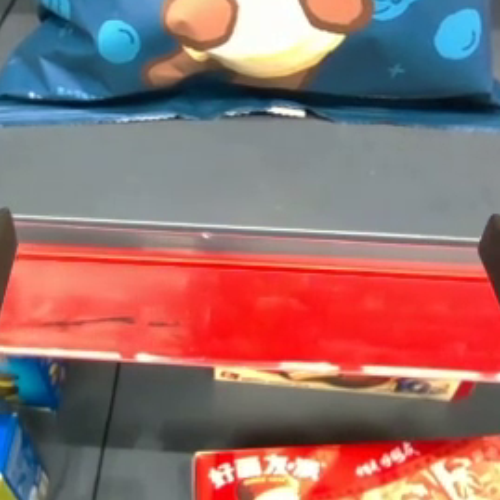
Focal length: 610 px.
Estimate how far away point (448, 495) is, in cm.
44.6
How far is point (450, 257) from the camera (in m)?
0.19
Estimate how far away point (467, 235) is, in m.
0.20
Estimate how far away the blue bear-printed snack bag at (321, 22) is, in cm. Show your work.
Physical size ≈ 15.5 cm
Edges: (41, 22), (487, 22)
Size in pixels = 487 − 41 = 446 px
Depth = focal length × physical size ÷ size in pixels = 610 × 15.5 ÷ 446 = 21.2 cm
